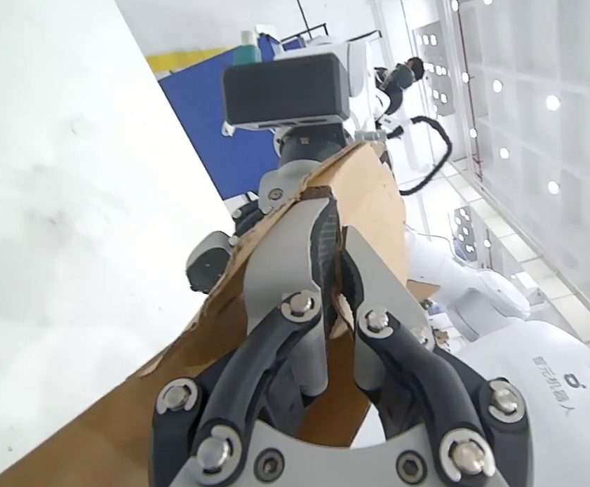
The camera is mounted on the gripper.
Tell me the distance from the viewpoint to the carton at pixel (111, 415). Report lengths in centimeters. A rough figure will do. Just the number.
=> 11
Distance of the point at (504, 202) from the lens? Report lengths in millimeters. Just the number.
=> 6613
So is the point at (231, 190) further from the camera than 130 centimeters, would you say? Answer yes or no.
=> yes
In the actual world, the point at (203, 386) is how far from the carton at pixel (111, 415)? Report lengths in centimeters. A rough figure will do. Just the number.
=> 5
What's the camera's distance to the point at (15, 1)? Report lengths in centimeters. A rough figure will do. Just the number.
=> 44
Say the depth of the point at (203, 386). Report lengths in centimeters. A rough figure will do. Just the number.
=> 8
